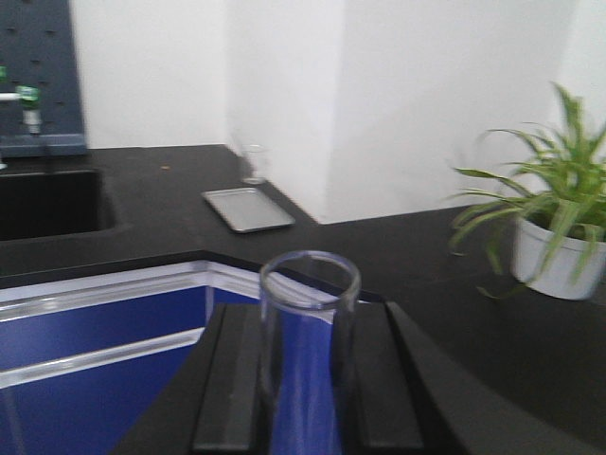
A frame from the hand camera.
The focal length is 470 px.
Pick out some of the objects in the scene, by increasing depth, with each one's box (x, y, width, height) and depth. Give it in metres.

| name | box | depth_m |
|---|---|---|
| clear glass | [260, 251, 100, 204] | 0.100 |
| green potted plant | [450, 84, 156, 216] | 0.840 |
| metal tray | [202, 188, 92, 45] | 1.128 |
| clear glass | [240, 145, 28, 40] | 1.314 |

